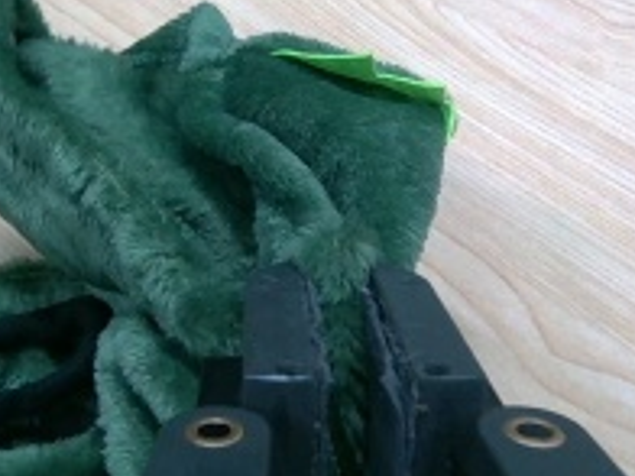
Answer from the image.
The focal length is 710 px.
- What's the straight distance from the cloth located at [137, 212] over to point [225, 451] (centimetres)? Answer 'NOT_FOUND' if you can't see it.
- Roughly 6.6 cm.
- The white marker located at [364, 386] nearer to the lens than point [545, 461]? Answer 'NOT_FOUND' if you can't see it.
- NOT_FOUND
